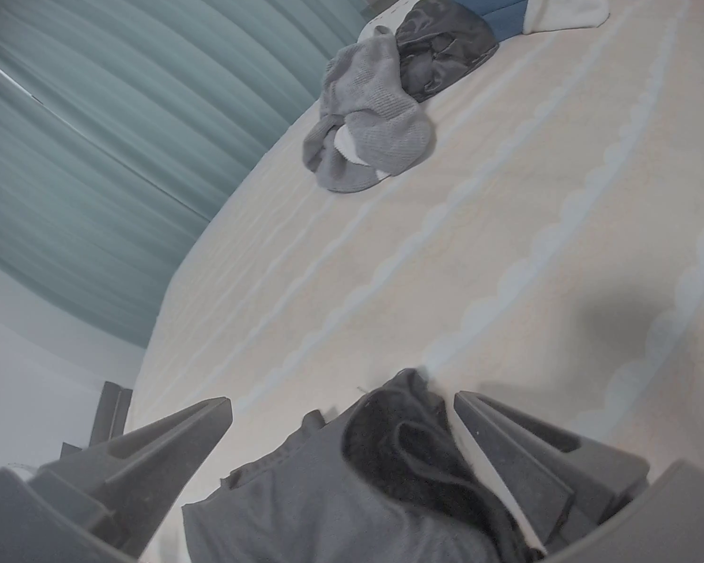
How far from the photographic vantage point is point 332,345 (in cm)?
18.7

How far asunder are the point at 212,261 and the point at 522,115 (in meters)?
0.706

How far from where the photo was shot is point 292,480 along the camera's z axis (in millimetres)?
129

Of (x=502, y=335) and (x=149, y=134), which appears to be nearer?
(x=502, y=335)

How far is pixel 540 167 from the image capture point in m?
0.136

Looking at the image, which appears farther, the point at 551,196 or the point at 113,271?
the point at 113,271

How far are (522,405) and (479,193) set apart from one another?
139mm

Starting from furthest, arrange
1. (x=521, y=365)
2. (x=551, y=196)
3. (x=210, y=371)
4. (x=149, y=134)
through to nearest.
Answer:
(x=149, y=134) → (x=210, y=371) → (x=551, y=196) → (x=521, y=365)

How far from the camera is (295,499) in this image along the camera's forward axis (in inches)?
4.75

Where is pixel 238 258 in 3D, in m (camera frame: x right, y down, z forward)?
(-0.224, -0.045, 0.453)

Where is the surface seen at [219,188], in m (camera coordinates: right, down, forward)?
(-0.804, -0.570, 1.309)

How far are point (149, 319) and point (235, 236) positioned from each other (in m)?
1.924

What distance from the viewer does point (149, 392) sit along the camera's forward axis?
0.516 metres

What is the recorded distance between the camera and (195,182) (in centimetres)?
123.5

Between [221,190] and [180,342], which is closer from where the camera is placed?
[180,342]

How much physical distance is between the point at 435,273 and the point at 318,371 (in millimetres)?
113

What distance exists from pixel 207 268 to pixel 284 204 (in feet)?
1.195

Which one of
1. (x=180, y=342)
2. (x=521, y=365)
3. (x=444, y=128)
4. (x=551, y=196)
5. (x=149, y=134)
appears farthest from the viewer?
(x=149, y=134)

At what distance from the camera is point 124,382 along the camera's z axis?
5.066 feet

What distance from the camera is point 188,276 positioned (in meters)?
0.813

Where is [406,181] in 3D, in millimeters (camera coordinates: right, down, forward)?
(53, -96, 223)

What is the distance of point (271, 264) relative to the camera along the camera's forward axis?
32.9cm

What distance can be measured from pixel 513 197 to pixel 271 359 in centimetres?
24.5
